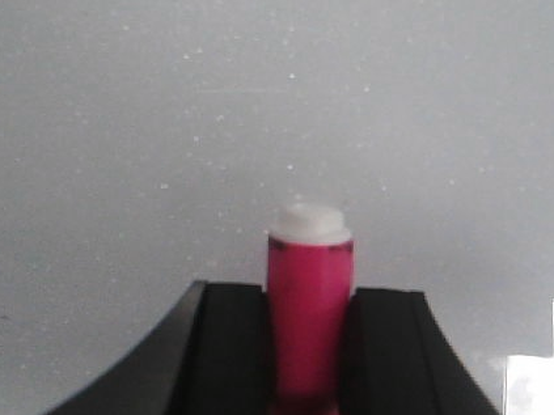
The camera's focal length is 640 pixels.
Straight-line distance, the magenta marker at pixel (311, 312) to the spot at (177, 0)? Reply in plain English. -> Straight-line distance, the magenta marker at pixel (311, 312) to the spot at (177, 0): 64 mm.
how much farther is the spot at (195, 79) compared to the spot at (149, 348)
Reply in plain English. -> Seen from the camera, the spot at (195, 79) lies further off than the spot at (149, 348) by about 31 mm.
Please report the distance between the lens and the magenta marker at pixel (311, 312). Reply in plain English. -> The magenta marker at pixel (311, 312) sits 109 mm from the camera.
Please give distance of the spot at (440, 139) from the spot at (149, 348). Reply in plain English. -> The segment joining the spot at (440, 139) and the spot at (149, 348) has a length of 68 mm.
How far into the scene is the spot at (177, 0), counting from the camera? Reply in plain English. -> In this image, the depth of the spot at (177, 0) is roughly 122 mm.
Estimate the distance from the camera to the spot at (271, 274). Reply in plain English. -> From the viewpoint of this photo, the spot at (271, 274) is 111 mm away.
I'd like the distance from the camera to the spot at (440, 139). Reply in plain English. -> The scene depth at the spot at (440, 139) is 124 mm.
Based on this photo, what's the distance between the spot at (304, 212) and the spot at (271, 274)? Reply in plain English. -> The distance separating the spot at (304, 212) and the spot at (271, 274) is roughly 12 mm.
